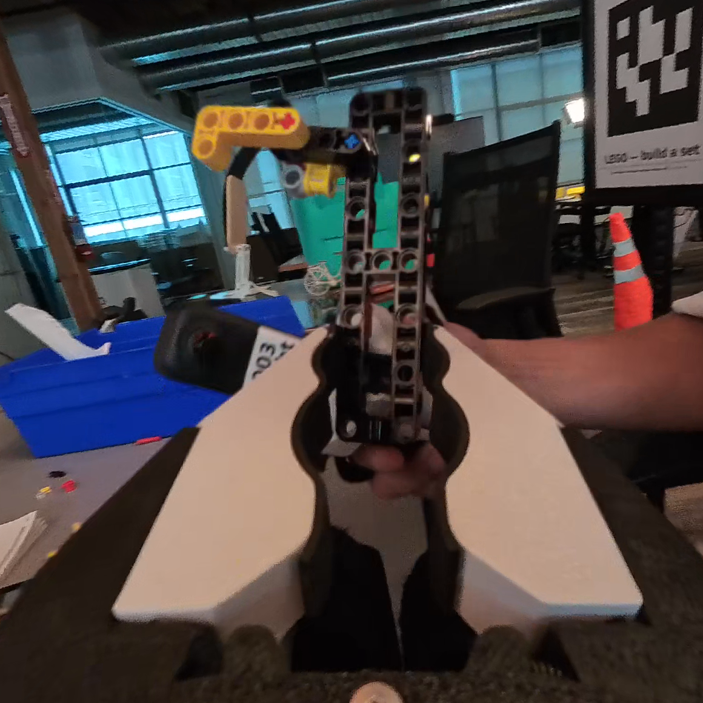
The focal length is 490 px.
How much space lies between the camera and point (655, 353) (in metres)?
0.304

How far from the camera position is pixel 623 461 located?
1.196 feet

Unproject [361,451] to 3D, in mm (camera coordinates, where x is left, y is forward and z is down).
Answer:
(-5, 193, 41)

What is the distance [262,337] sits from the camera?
28.7 cm

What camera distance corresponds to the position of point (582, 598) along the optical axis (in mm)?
61

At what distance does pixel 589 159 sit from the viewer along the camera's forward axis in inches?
28.46

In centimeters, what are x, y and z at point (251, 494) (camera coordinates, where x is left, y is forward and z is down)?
(1.6, 8.0, 2.4)

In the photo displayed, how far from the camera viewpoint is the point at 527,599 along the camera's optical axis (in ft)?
0.201

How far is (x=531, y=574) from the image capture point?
0.064m

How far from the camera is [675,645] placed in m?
0.055

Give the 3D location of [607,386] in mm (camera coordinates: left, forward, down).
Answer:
(-165, 300, 24)

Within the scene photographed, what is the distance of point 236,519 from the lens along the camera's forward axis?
76 mm
